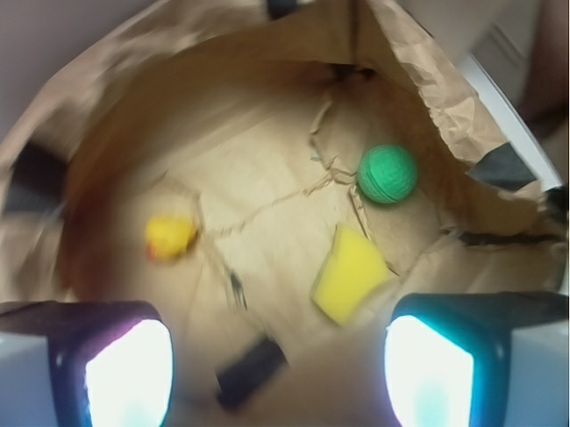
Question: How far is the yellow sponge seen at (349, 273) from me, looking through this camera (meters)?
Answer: Roughly 0.195 m

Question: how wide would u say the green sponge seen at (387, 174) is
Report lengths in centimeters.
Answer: Roughly 4.0 cm

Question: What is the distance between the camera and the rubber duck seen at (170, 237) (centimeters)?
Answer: Roughly 20.5 cm

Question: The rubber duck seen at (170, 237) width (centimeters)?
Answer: Roughly 3.7 cm

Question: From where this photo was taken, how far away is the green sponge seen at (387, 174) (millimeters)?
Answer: Roughly 195 mm

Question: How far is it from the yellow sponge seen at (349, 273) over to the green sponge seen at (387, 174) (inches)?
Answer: Roughly 2.8 in

